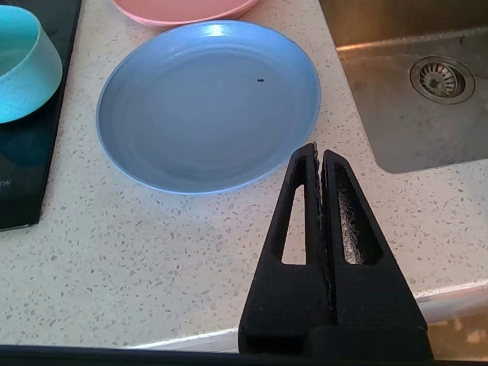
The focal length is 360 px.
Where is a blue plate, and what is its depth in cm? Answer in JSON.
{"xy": [210, 96], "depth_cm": 35.0}
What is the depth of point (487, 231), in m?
0.280
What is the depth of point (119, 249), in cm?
28.1
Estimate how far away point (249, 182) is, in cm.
27.3
